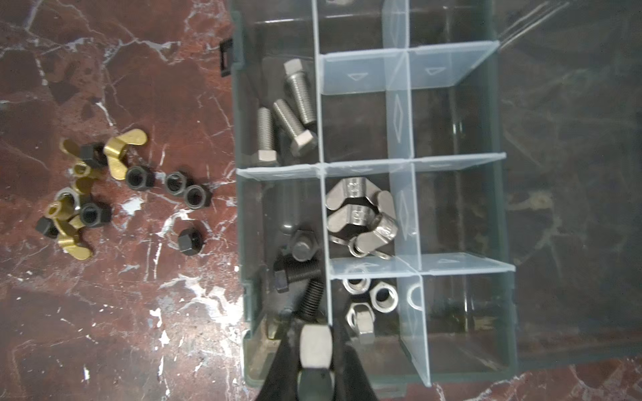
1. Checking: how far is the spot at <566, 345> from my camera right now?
approximately 205 millimeters
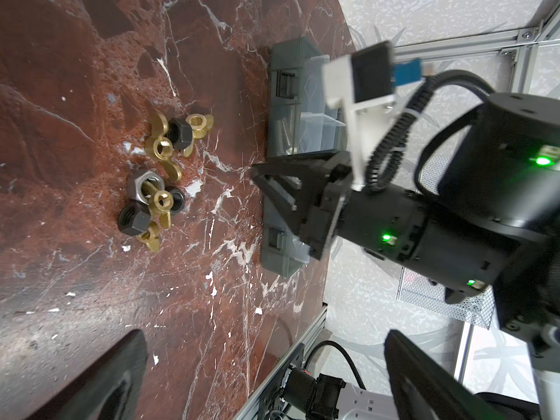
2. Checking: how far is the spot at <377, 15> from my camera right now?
approximately 564 millimeters
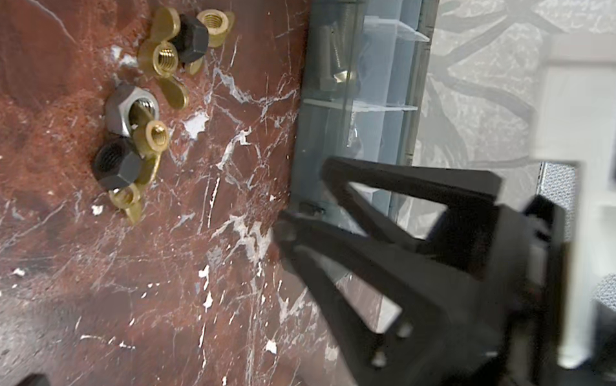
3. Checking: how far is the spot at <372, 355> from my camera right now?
approximately 174 millimeters
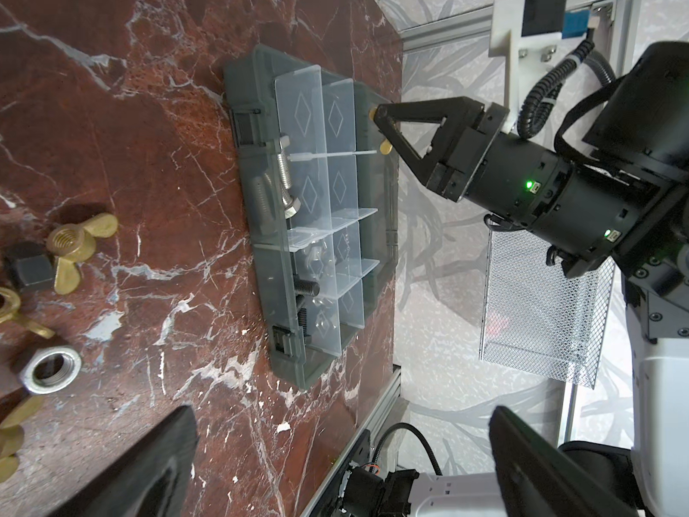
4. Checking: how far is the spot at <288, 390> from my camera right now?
approximately 358 millimeters
